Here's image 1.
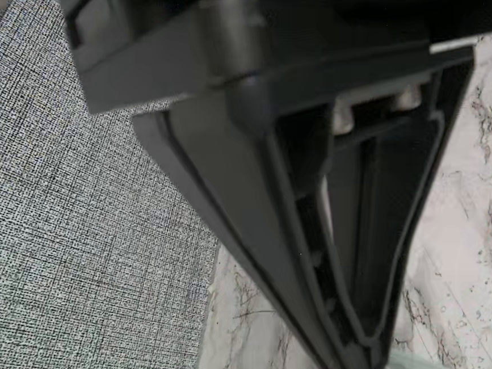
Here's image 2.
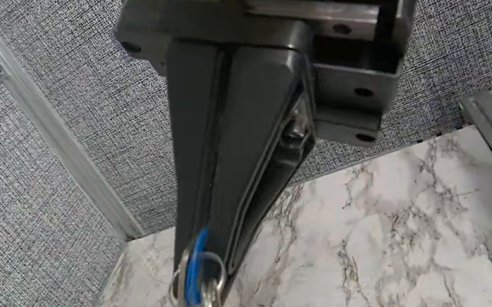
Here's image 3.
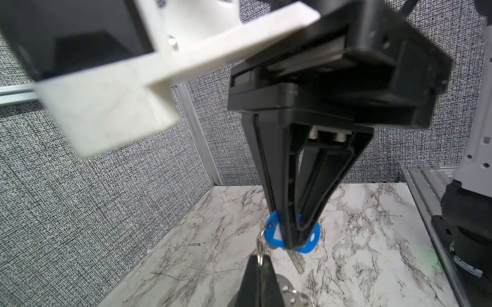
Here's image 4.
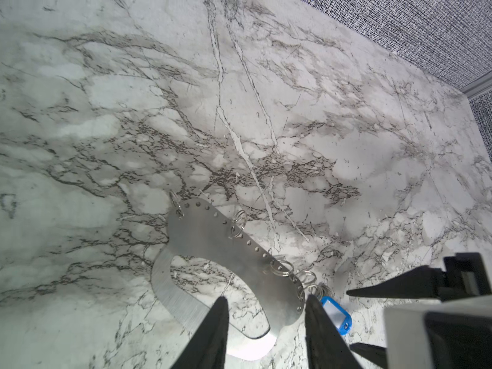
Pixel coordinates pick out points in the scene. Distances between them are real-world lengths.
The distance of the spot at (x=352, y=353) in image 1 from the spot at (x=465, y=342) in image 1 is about 0.330 m.
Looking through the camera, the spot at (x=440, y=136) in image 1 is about 0.084 m away.
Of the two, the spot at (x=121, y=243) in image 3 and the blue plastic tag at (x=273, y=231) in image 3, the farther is the spot at (x=121, y=243) in image 3.
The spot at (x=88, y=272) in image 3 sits 0.500 m from the camera.
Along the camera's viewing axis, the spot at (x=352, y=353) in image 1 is 0.088 m out.
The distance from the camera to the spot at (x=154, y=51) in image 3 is 0.057 m.
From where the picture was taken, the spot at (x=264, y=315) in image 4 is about 0.185 m away.
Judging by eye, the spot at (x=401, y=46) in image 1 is 0.066 m from the camera.
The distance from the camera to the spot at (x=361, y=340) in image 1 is 0.088 m.
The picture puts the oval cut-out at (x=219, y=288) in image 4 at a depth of 0.178 m.
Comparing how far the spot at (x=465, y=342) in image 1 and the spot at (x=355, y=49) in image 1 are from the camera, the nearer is the spot at (x=355, y=49) in image 1.
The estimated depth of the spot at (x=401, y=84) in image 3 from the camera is 0.059 m.
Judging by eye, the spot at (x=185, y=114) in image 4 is 0.213 m from the camera.
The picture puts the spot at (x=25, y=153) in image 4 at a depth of 0.160 m.
